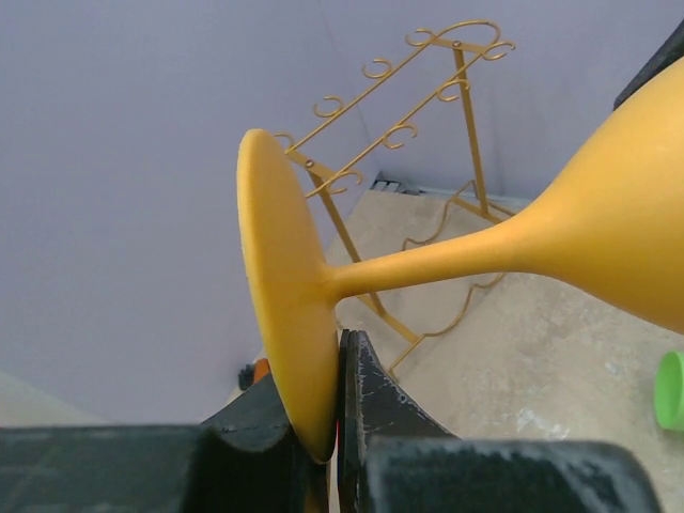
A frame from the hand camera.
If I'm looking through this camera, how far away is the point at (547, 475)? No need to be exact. The camera is 3 cm from the point at (547, 475).
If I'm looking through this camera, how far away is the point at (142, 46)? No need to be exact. The camera is 53 cm from the point at (142, 46).
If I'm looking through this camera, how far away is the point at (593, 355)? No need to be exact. The camera is 57 cm from the point at (593, 355).
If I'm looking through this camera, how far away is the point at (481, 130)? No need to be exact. The camera is 76 cm from the point at (481, 130).
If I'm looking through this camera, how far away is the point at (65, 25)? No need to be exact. The camera is 46 cm from the point at (65, 25).
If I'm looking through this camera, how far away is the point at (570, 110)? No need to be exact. The camera is 65 cm from the point at (570, 110).
